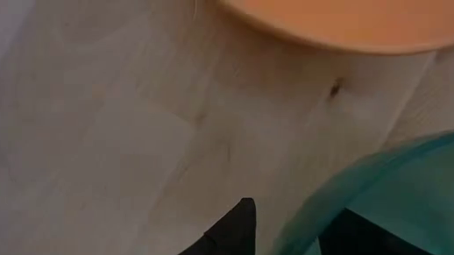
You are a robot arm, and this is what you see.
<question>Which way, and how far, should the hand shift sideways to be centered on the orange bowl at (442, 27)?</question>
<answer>Right: 5.5 centimeters</answer>
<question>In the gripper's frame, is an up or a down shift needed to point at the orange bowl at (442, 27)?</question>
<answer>Up</answer>
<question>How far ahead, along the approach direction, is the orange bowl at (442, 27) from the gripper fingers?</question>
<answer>Around 1.6 centimeters</answer>
